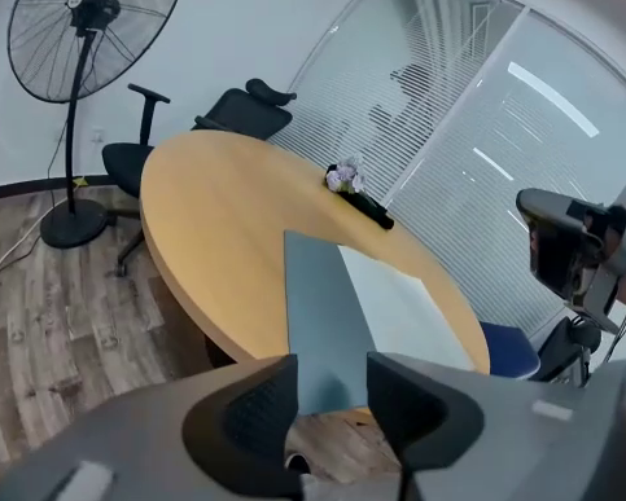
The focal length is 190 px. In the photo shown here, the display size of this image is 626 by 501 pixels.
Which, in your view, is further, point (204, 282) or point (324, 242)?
point (324, 242)

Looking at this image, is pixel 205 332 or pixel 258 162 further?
pixel 258 162

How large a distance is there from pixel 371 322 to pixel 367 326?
1.0 cm

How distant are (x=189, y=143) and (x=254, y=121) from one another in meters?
0.873

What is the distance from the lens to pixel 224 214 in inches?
9.00

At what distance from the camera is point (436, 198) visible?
2.814 feet

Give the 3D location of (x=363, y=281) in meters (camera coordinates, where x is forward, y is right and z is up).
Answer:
(0.265, 0.071, -0.044)

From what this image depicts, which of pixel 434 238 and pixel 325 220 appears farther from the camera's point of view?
pixel 434 238

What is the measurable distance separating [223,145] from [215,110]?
970 mm

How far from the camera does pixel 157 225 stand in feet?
0.519

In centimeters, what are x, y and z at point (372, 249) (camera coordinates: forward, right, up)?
(40.5, 12.8, 0.3)

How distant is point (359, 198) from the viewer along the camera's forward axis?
0.643m

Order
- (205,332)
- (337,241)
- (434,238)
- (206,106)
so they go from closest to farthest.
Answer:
(205,332), (337,241), (434,238), (206,106)

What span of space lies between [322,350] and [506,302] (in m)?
1.117

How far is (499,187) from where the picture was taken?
668 mm

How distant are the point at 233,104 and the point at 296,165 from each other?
86.5cm

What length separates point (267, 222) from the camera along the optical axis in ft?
0.876

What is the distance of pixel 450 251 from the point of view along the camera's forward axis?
0.847 meters

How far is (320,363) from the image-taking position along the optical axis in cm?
14.0

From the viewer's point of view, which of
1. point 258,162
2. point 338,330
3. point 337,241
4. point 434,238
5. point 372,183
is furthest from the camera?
point 372,183

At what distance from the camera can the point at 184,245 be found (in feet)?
0.527

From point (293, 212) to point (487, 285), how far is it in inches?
40.25

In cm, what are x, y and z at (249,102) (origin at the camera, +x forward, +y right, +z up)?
(104.8, -41.1, 92.3)
